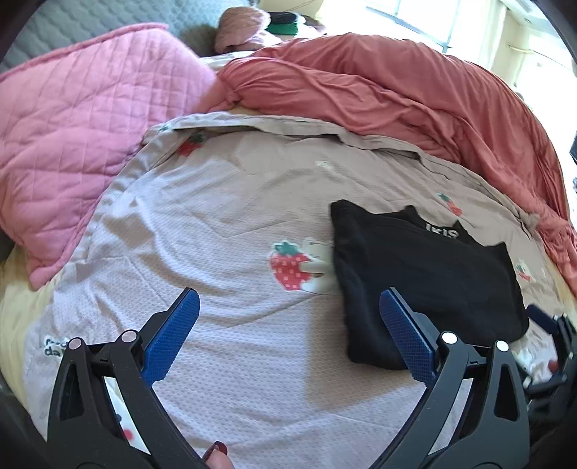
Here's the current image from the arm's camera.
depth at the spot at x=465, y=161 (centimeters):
52.9
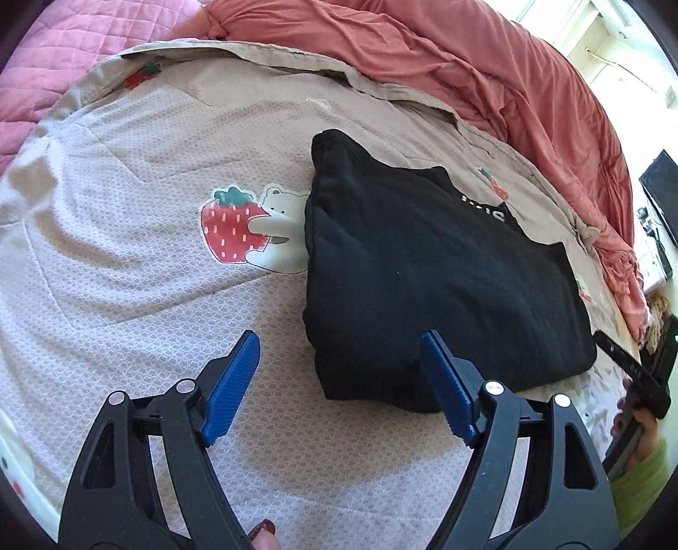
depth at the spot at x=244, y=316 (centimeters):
14.0
